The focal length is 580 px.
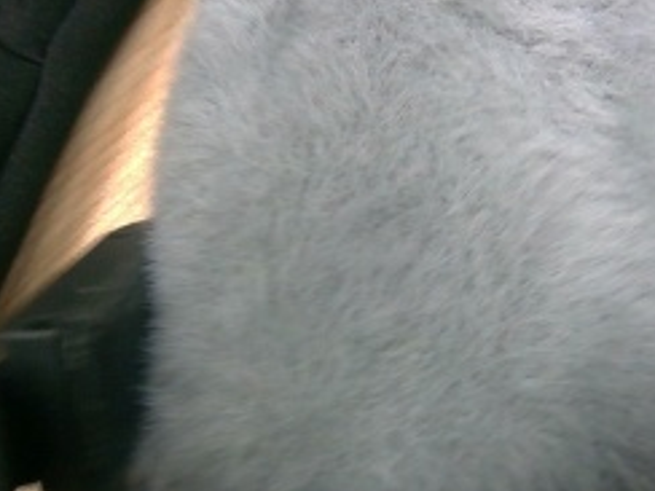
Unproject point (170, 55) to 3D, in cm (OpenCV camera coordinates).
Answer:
(-3.2, -3.9, 12.3)

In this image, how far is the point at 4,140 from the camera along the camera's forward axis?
103mm

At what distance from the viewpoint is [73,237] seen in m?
0.113

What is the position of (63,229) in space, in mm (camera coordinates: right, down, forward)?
(-50, -3, 114)

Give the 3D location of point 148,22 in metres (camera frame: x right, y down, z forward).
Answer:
(-0.037, -0.046, 0.125)

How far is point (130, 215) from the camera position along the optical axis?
11.3cm

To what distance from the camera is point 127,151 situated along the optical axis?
11.7cm

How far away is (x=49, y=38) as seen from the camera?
0.109 metres

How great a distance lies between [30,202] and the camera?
107 mm

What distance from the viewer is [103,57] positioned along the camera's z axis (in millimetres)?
116

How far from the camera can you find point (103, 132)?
0.119m

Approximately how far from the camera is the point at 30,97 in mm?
106
